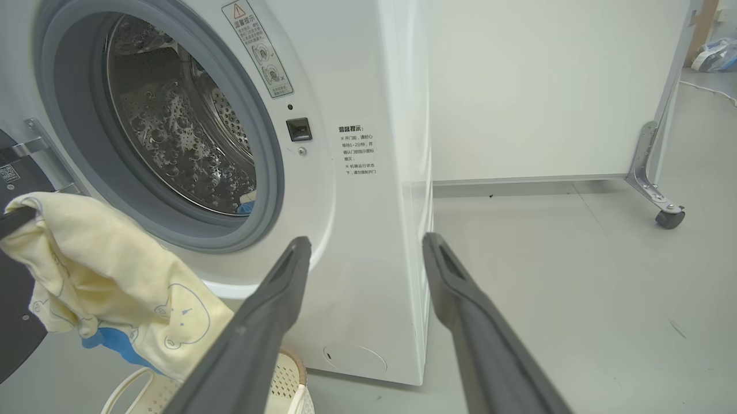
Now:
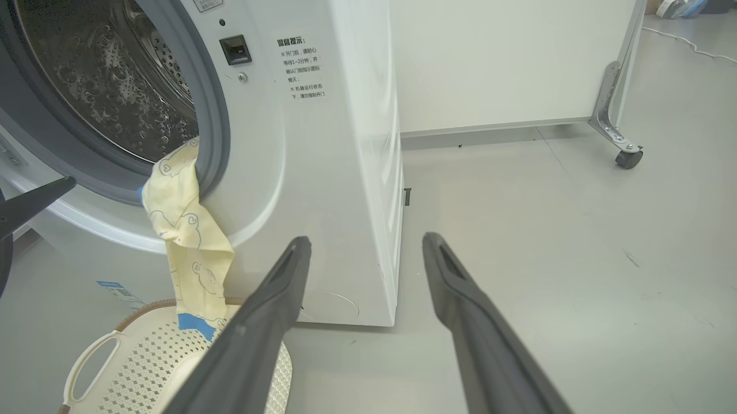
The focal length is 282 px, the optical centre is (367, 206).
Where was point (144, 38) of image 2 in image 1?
[206, 93]
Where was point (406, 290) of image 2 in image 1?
[434, 346]
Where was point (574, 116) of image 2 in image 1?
[610, 172]
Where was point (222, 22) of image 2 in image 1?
[290, 106]
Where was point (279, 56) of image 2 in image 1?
[339, 139]
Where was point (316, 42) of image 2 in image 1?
[373, 130]
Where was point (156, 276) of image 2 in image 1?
hidden
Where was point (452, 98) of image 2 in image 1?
[484, 150]
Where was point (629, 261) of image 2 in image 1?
[674, 331]
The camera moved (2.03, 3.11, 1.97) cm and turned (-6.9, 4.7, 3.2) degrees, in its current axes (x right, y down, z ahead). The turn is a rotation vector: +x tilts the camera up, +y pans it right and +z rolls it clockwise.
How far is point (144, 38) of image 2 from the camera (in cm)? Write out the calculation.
In image 1: (206, 93)
Lens distortion: too large to triangulate
Estimated depth ≈ 56.5 cm
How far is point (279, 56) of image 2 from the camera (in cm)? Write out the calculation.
In image 1: (339, 139)
Lens distortion: small
With the camera's turn undone = (339, 139) rotated by (6.9, -4.7, -3.2) degrees = (309, 103)
Parallax in y = 103 - 56 = 47 px
Pixels from centre = 103 - 206 = -103 px
Depth = (focal length × move down - pixels from centre × move ahead) / parallax = (282 × 3.11 - (-103) × 1.97) / 47 = (877.02 - (-202.91)) / 47 = 1079.93 / 47 = 23.0 cm
